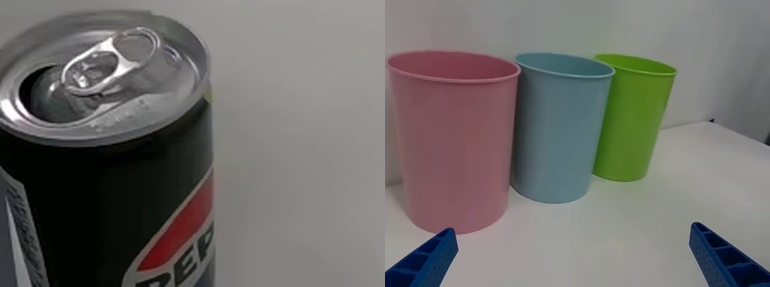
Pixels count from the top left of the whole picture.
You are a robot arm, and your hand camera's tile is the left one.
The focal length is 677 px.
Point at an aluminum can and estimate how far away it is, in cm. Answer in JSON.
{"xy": [112, 209], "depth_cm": 14.3}
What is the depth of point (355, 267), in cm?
22.7
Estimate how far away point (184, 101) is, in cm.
14.1
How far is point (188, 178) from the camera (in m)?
0.15
